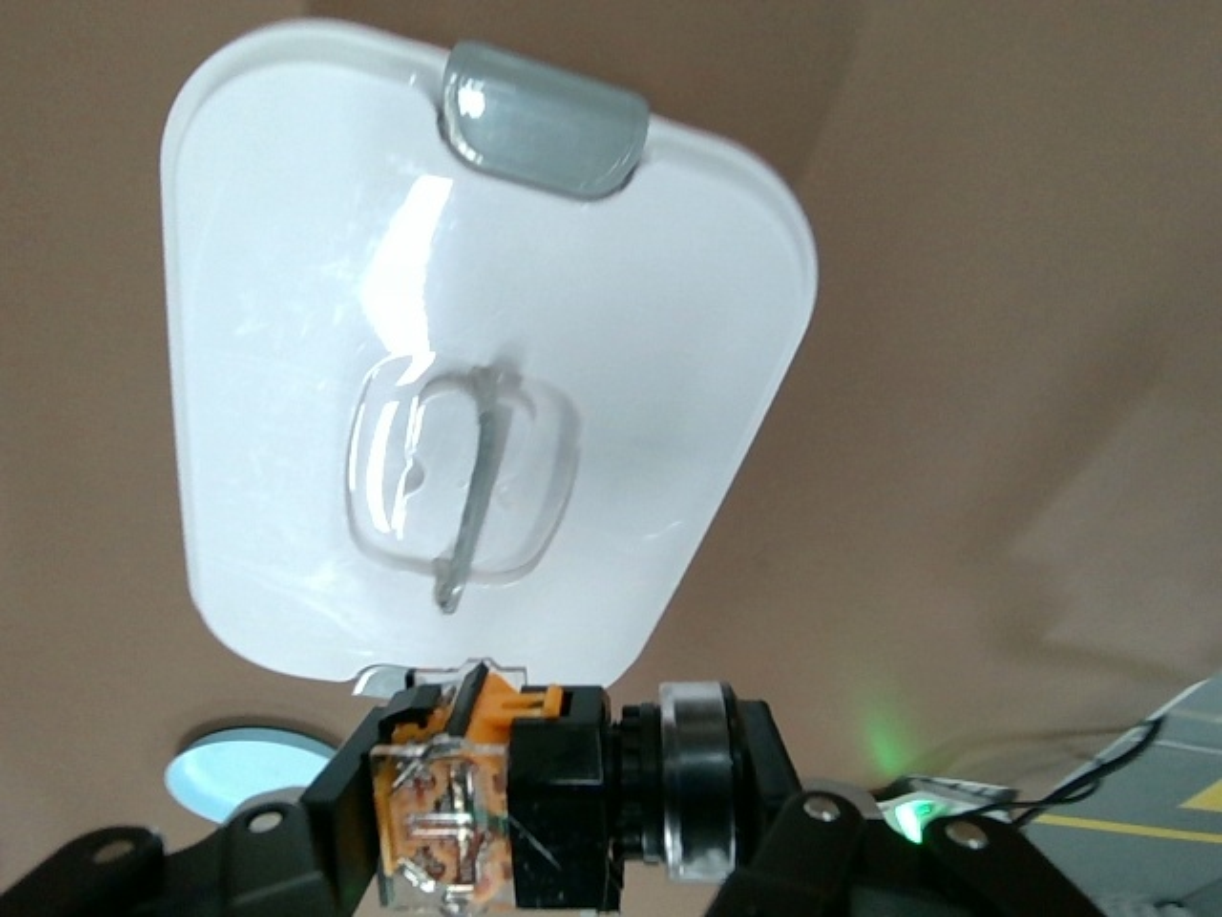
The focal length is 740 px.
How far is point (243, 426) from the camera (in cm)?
30.5
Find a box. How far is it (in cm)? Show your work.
Location: (461, 342)
Opposite edges: (167, 300), (734, 477)
Size in the image = sqrt((734 - 167)**2 + (477 - 300)**2) = 594 px
Real size ~ 23.8 cm
Depth = focal length * real size / size in the image = 740 * 23.8 / 594 = 29.6 cm
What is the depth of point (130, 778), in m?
0.754
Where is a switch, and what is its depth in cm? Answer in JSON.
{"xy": [514, 793], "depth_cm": 12.3}
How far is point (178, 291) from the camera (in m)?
0.267
